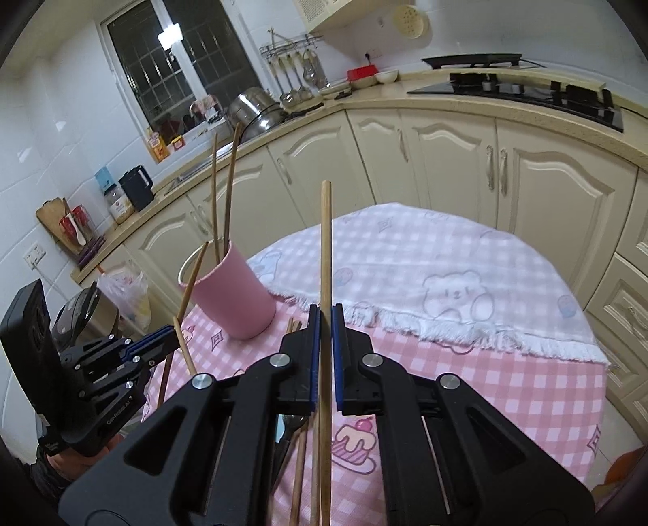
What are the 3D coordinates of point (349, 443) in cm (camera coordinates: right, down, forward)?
(1.9, 16.4, 16.3)

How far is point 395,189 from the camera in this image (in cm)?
116.3

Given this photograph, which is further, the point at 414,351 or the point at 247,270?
the point at 247,270

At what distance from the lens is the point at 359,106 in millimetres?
974

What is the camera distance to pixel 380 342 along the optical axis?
0.23m

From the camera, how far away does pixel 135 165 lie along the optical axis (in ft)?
3.96

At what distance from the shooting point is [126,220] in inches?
44.45

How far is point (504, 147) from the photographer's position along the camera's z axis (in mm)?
486

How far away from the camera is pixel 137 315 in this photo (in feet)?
3.12

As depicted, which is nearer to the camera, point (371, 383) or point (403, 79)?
point (371, 383)

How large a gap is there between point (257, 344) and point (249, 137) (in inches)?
45.45

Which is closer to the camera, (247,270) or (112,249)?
(247,270)

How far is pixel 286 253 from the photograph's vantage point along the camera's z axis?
15.89 inches

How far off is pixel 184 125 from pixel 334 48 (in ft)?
3.88

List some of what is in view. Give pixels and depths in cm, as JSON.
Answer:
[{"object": "paler chopstick", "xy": [325, 251], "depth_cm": 14.0}]

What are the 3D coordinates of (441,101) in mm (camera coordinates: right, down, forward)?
(337, -432, 583)

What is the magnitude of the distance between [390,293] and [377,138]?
0.95 m

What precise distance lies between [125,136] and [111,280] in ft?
3.04
